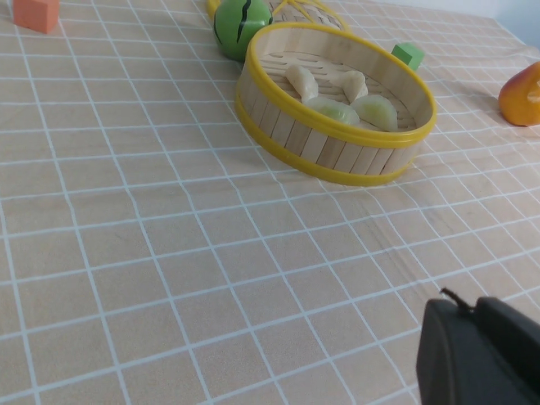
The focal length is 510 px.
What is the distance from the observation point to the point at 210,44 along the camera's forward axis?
68.6cm

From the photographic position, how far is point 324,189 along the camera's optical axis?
1.748 ft

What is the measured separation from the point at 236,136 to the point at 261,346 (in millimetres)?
252

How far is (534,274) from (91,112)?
1.597 ft

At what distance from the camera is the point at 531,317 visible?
49.3cm

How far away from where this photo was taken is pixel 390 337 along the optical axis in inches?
16.48

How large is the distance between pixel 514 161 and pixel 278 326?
20.18 inches

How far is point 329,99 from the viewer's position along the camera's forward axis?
0.598 metres

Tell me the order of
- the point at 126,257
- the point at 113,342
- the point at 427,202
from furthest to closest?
the point at 427,202
the point at 126,257
the point at 113,342

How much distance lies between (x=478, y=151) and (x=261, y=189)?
1.253ft

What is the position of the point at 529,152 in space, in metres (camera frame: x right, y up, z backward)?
(0.392, 0.075, -0.774)

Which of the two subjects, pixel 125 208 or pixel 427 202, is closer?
pixel 125 208

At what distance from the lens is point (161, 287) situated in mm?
381

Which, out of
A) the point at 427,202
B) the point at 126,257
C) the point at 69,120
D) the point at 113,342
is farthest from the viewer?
the point at 427,202

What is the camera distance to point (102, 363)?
32.6 centimetres

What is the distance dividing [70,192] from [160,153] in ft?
0.330

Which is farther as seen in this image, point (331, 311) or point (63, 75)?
point (63, 75)

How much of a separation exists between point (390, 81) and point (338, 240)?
247 millimetres

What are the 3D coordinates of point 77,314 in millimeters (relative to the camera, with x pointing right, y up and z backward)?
(-130, -76, -344)

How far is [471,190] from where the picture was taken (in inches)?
24.98

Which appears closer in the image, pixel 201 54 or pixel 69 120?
pixel 69 120

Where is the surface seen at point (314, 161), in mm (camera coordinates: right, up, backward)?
(46, 43, -527)

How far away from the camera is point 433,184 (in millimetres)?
615
